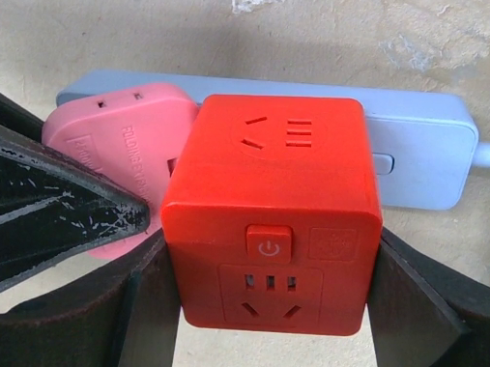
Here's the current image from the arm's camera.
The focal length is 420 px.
Q1. Suppose the red cube socket at (273, 220) was accidentally set down in the pink adapter at (120, 128)'s spot. To return it, should it go right or left in this view?
A1. right

Q2. Cropping in from just one edge, from which edge, bottom or top, would the pink adapter at (120, 128) survive longer than the red cube socket at (273, 220)?
A2. bottom

Q3. If a sheet were pulled sideways across the picture so it covered the pink adapter at (120, 128) before the red cube socket at (273, 220), which side would it come from, right or left?
A3. left

Q4. If you convert top-origin pixel y to y-up coordinates using y' = height - y, which has the smaller y', the pink adapter at (120, 128) or the red cube socket at (273, 220)?
A4. the red cube socket

